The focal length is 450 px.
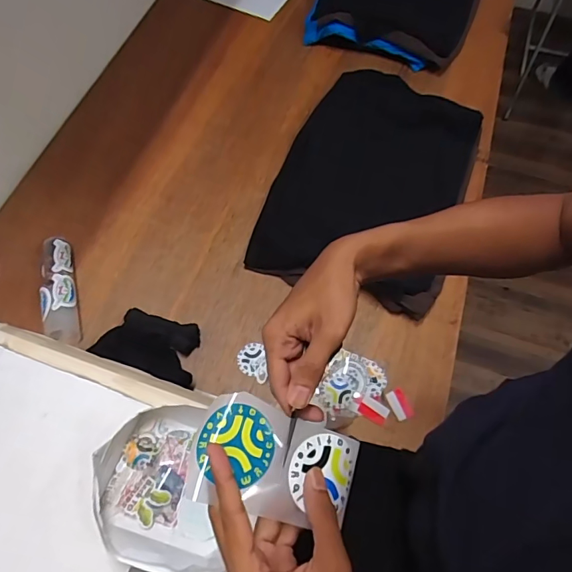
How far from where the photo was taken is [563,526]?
1.024ft

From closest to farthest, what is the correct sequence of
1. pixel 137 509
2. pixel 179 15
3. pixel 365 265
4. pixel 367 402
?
1. pixel 365 265
2. pixel 137 509
3. pixel 367 402
4. pixel 179 15

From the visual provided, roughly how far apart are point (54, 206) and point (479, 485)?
87.6 centimetres

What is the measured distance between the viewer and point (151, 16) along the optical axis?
108.3 centimetres

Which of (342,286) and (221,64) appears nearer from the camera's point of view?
(342,286)

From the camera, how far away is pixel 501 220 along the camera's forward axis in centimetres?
42.0

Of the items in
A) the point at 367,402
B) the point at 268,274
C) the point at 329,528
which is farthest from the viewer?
the point at 268,274

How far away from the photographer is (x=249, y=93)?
40.01 inches

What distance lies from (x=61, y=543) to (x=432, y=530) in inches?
16.02

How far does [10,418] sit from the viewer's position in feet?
1.818

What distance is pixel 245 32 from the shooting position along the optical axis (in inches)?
42.78

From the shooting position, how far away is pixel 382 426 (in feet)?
2.360

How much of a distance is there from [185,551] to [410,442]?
1.242 ft

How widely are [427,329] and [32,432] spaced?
0.607 m

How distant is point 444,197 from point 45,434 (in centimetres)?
83.4

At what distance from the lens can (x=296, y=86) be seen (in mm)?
1041

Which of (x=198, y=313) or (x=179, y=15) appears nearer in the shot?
(x=198, y=313)

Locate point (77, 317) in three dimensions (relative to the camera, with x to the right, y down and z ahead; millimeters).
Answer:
(-352, 54, 770)

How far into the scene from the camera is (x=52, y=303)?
29.61 inches

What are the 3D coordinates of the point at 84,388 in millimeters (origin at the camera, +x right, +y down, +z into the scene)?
(-252, 128, 570)

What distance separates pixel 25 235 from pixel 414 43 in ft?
3.085

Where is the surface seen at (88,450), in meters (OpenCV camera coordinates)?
(-0.237, 0.197, 0.548)

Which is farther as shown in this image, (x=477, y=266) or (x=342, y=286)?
(x=477, y=266)
